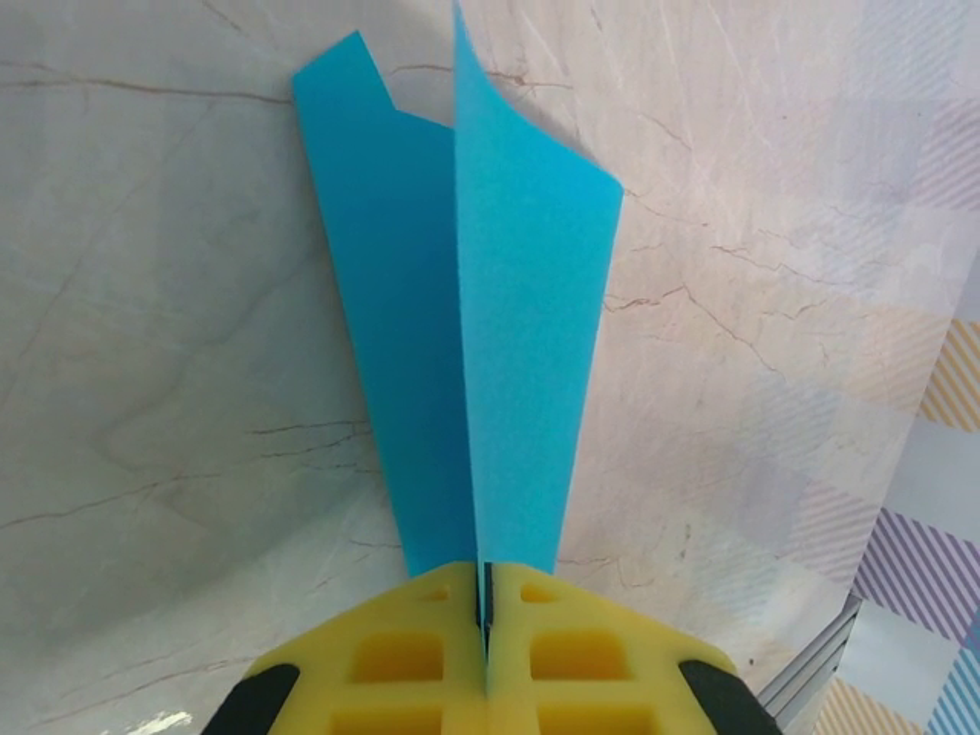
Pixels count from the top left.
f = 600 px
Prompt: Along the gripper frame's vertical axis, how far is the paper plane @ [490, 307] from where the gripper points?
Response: 1.2 inches up

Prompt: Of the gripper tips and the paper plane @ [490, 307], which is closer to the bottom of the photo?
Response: the gripper tips

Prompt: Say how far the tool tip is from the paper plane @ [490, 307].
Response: 2.1 inches

